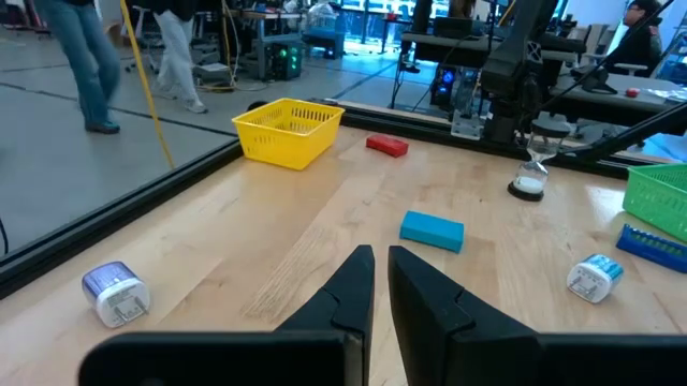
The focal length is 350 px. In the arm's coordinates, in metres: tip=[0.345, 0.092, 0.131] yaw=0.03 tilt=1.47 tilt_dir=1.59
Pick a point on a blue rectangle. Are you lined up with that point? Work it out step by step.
Blue rectangle: at (432, 229)
Going straight down, the gripper lands: below the picture
Gap right in the picture ≈ 0.084 m
Gap up in the picture ≈ 0.210 m
Picture right, in the arm's axes = (cos(yaw), sin(yaw)) = (cos(0.03), sin(0.03)) = (1.000, 0.030)
Picture up, in the arm's axes = (-sin(yaw), cos(yaw)) = (-0.030, 1.000)
Move = gap right × picture right + gap up × picture up = 0.084 × (1.000, 0.030) + 0.210 × (-0.030, 1.000) = (0.078, 0.213) m
Target = tip + move = (0.345, 0.092) + (0.078, 0.213) = (0.423, 0.305) m
Distance to move = √(0.078² + 0.213²) = 0.227 m
Lined up (within 0.02 m)? 0.227 ≥ 0.02, so no
